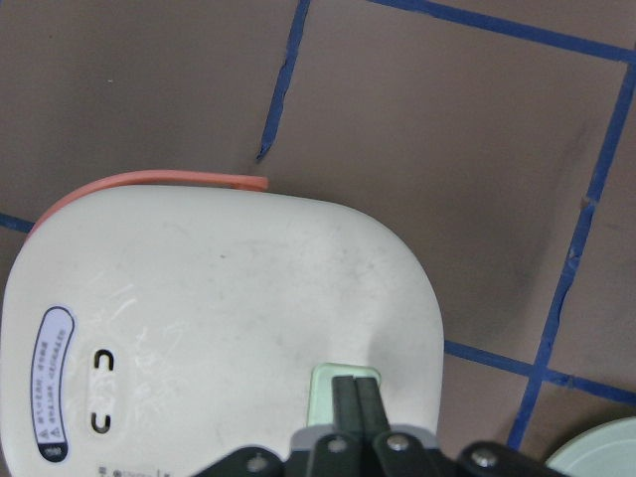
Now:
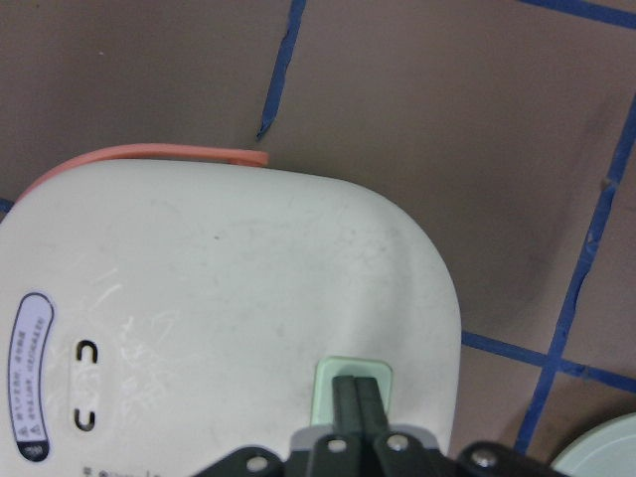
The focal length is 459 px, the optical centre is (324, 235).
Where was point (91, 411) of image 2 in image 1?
[107, 415]
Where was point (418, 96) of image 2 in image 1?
[408, 121]
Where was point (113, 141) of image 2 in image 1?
[120, 163]
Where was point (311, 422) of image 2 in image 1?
[308, 424]
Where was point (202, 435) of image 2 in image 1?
[208, 436]
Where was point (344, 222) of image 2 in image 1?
[336, 242]
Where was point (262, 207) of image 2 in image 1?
[263, 229]
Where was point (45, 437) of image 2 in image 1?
[64, 439]
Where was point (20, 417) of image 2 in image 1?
[41, 421]
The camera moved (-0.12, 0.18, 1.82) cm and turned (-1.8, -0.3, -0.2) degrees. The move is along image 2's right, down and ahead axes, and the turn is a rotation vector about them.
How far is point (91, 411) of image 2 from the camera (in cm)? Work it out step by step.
Same point in image 1: (107, 415)
Lens distortion: small
With the camera's turn undone = (107, 415) rotated by (1.8, 0.3, 0.2) degrees = (112, 397)
Shift in x = 112 - 91 = 21 px
Pixels from centre = 112 - 324 = -212 px
Depth = (focal length * move right - pixels from centre * move ahead) / shift = (459 * (-0.12) - (-212) * 1.82) / 21 = (-55.08 - (-385.84)) / 21 = 330.76 / 21 = 15.8 cm
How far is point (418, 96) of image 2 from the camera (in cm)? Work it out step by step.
Same point in image 1: (408, 121)
Lens distortion: small
With the camera's turn undone = (408, 121) rotated by (1.8, 0.3, 0.2) degrees = (412, 106)
Shift in y = 106 - 96 = 10 px
Pixels from centre = 106 - 235 = -129 px
Depth = (focal length * move down - pixels from centre * move ahead) / shift = (459 * 0.18 - (-129) * 1.82) / 10 = (82.62 - (-234.78)) / 10 = 317.4 / 10 = 31.7 cm
